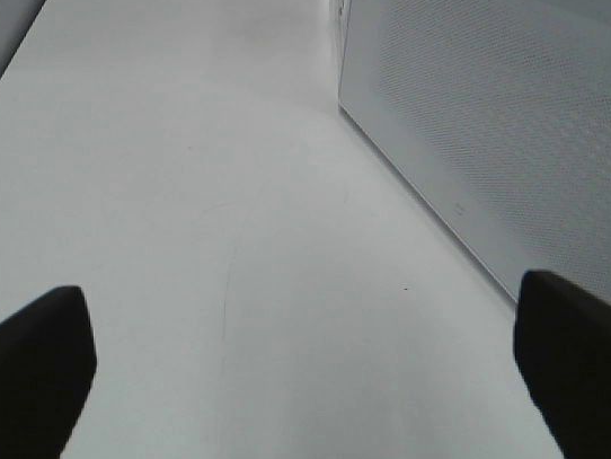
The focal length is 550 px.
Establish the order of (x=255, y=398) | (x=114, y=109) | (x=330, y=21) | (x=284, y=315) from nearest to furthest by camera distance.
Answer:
(x=255, y=398)
(x=284, y=315)
(x=114, y=109)
(x=330, y=21)

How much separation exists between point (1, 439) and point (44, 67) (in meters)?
0.56

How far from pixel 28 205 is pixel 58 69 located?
0.603 ft

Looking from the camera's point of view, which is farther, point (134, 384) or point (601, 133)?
point (134, 384)

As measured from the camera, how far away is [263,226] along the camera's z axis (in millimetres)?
456

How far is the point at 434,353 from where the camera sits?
395 mm

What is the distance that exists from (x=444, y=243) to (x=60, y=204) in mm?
316

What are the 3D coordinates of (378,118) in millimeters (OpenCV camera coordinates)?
(64, -98, 488)

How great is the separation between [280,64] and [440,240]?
0.876 feet

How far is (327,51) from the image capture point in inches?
23.99

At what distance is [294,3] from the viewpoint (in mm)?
664

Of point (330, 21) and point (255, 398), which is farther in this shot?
point (330, 21)

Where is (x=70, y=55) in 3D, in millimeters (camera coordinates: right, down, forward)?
(-247, -183, 582)

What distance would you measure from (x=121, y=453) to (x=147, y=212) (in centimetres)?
18.8

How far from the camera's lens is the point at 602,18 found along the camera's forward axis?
10.53 inches

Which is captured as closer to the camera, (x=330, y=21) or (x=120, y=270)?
(x=120, y=270)

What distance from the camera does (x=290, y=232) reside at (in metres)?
0.45

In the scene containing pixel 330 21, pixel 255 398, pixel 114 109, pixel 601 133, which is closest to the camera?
pixel 601 133

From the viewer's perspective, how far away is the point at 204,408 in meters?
0.36

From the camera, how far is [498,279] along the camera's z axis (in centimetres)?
42.5

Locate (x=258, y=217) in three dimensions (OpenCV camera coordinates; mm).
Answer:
(-39, -10, 462)

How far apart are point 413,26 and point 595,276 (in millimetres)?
207

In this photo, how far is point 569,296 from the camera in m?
0.11
